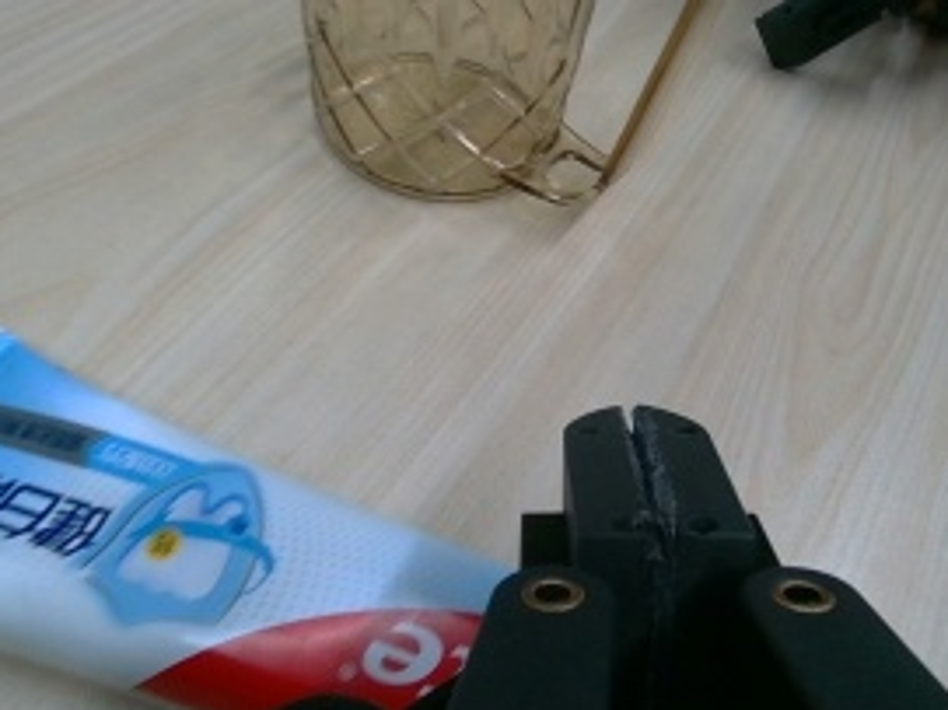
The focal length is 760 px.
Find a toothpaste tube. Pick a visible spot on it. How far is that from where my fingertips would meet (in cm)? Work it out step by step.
Where the fingertips would meet: at (632, 463), depth ≈ 11.2 cm
Toothpaste tube: at (117, 526), depth ≈ 12.5 cm
Ahead = object depth - fingertip depth = 12.5 - 11.2 = 1.3 cm
Right of the fingertips ≈ -8.4 cm
Down from the fingertips ≈ 1.1 cm
Distance = sqrt(ahead^2 + right^2 + down^2) = sqrt(1.3^2 + (-8.4)^2 + 1.1^2) = 8.6 cm
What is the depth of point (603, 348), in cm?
19.6
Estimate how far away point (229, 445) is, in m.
0.161
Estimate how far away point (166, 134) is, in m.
0.205
